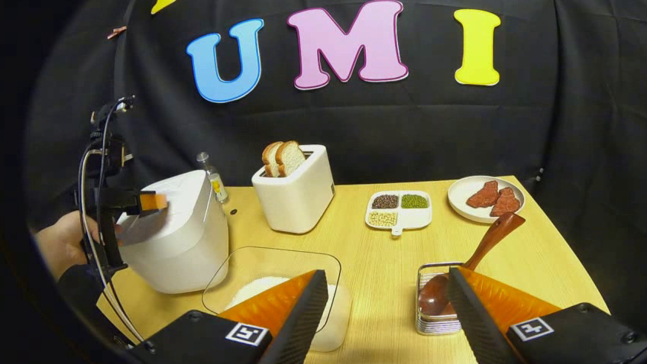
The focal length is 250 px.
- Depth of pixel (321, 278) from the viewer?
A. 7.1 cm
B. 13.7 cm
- B.
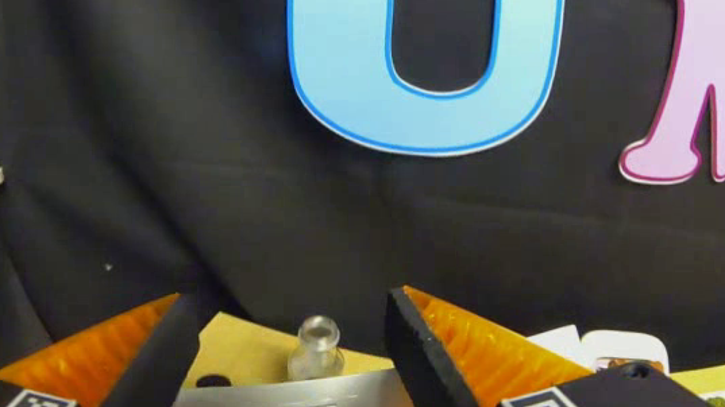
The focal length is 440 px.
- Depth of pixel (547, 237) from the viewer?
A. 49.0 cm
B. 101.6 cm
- A.
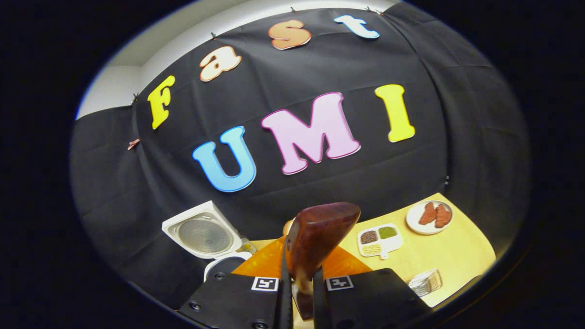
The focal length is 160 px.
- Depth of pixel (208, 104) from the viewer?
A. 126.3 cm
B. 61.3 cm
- B.
